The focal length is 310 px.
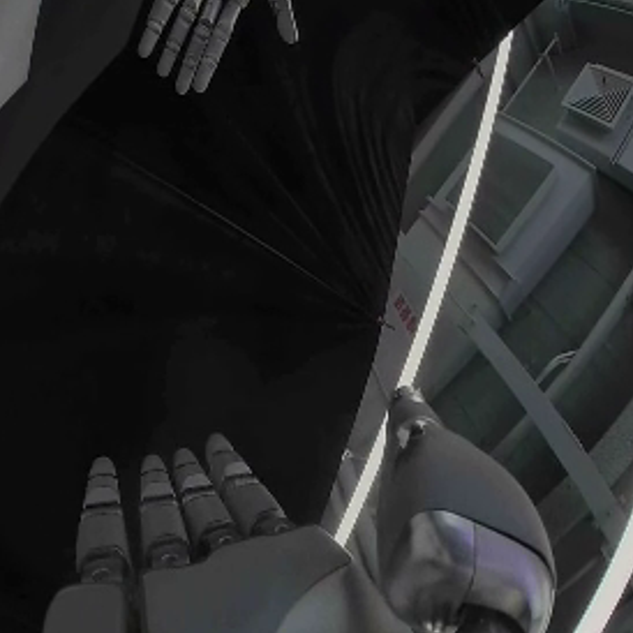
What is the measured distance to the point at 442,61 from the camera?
1131 millimetres

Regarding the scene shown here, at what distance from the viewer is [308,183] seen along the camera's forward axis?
0.96m

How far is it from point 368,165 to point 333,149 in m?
0.23

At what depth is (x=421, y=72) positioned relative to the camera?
1.15m

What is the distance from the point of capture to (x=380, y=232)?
1278 millimetres

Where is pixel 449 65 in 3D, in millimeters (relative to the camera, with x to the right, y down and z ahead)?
(594, -896, 1163)

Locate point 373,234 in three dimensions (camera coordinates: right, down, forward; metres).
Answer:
(0.230, -0.267, 1.238)

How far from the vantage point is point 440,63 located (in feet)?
3.73

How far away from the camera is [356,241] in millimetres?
1148

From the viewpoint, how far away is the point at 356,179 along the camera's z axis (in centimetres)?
113.9

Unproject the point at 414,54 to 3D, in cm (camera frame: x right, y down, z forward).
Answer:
(42.4, -89.7, 113.0)

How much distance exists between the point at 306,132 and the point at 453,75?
0.85 m

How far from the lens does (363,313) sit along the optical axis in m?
1.20

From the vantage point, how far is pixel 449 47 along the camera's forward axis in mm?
1078
